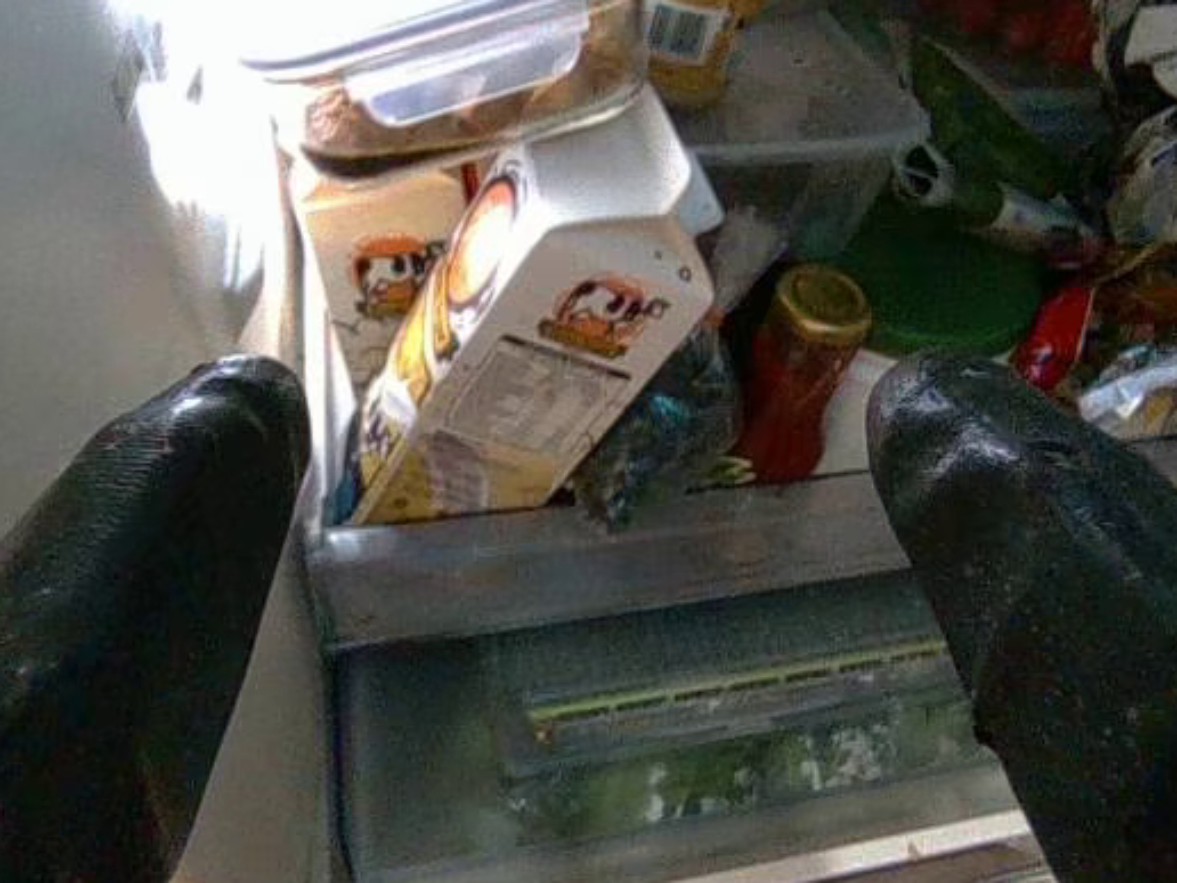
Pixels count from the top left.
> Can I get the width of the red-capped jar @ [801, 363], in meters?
0.037
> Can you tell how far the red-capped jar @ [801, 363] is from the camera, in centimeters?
36.3
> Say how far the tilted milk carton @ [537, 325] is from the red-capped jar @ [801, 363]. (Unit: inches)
4.6
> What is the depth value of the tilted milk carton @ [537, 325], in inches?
12.3
